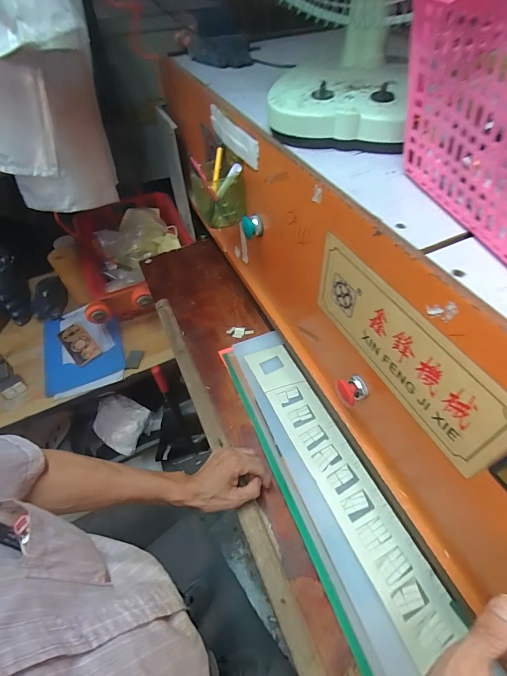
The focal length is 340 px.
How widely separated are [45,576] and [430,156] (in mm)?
503

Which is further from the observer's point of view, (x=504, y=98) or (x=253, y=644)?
(x=253, y=644)

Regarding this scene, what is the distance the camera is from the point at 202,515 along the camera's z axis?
1385 millimetres

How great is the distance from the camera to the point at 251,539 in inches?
19.66

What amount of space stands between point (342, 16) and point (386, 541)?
27.18 inches

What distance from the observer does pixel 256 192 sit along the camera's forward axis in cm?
60.6

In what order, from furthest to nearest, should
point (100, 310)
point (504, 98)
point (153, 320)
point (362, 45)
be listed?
point (153, 320), point (100, 310), point (362, 45), point (504, 98)

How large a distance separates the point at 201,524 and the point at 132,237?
3.736 ft

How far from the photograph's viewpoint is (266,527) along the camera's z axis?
0.518 metres

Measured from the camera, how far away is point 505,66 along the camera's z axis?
219 millimetres

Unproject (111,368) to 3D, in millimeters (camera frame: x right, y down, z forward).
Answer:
(-421, 89, 1013)

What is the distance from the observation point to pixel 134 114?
47.29 inches

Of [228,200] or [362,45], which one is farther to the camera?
[228,200]

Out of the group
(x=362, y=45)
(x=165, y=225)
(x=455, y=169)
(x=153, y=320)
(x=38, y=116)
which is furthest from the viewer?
(x=165, y=225)

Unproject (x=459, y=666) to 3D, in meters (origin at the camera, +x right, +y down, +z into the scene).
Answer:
(0.146, 0.233, 0.243)

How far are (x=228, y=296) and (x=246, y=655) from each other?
1.198 metres

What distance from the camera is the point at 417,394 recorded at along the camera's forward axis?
13.86 inches

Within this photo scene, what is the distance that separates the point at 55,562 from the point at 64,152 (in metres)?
0.725

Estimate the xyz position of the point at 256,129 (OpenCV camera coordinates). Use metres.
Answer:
(0.004, -0.299, 0.491)

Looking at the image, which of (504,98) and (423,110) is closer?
(504,98)

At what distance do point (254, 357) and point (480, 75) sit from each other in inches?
20.61

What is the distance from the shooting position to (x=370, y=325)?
0.387 metres

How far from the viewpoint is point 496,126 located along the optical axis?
245 millimetres
